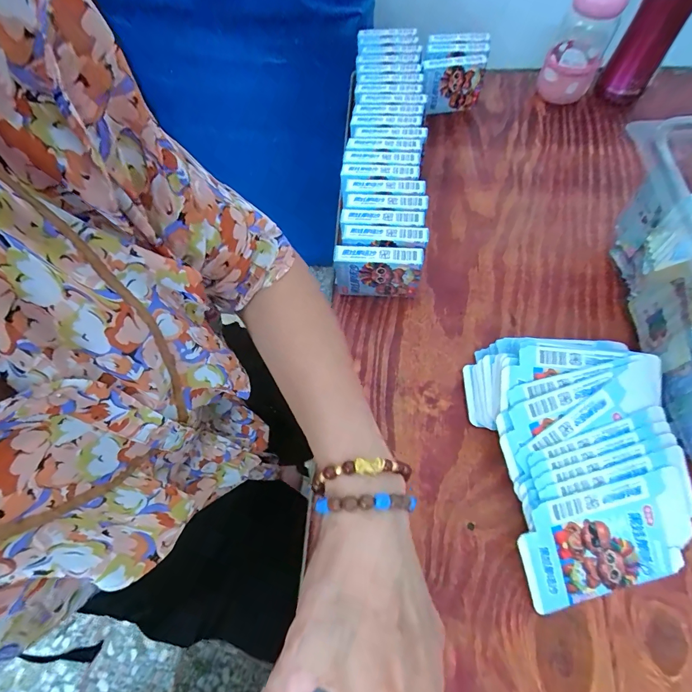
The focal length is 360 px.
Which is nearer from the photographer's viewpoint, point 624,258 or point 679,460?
point 679,460

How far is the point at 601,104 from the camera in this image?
60.2 centimetres

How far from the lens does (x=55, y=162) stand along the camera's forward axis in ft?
0.541

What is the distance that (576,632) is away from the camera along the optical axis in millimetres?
288

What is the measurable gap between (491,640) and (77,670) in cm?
99.0

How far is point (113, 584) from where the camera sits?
197 millimetres

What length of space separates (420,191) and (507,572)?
38.6 cm

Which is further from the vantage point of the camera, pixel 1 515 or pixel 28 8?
pixel 1 515

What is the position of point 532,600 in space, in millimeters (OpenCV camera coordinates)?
(151, 205, 292)

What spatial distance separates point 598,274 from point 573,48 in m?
0.362

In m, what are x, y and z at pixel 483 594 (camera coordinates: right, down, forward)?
(0.112, 0.204, 0.297)

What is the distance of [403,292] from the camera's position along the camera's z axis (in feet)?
1.371

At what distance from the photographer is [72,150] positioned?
0.552 feet

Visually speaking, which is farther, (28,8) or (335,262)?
(335,262)

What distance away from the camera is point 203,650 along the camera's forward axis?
79.3 cm

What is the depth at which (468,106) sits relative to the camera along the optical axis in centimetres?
57.4

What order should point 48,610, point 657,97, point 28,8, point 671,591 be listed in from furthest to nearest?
1. point 657,97
2. point 671,591
3. point 48,610
4. point 28,8

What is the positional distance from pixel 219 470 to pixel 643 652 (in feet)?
1.242

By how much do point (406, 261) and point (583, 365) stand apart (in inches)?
7.51

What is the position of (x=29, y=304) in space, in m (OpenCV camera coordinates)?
(-0.152, -0.020, 0.174)

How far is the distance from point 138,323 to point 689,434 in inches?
17.25

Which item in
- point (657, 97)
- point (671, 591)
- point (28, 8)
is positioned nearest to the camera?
point (28, 8)

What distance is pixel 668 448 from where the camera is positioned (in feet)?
1.012
